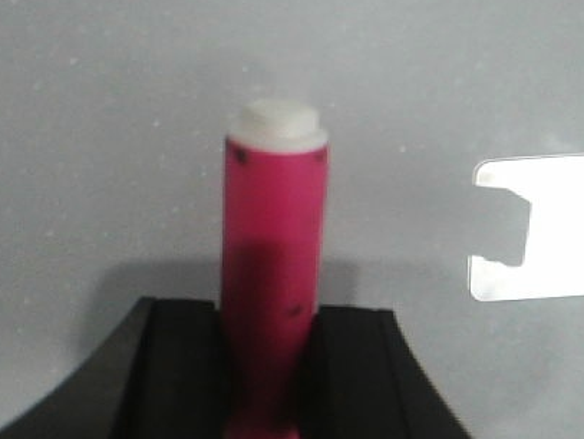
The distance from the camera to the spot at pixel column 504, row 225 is 117 millimeters.
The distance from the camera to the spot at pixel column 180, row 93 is 106 millimeters.
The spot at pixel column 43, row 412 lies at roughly 81 millimeters from the camera.
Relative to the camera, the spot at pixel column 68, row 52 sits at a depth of 103 millimeters.
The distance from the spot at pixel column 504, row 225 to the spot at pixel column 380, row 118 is 28 millimeters.
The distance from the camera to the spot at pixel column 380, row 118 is 110 millimeters.
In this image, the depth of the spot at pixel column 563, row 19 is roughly 106 millimeters.
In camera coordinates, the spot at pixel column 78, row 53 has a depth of 103 millimeters.
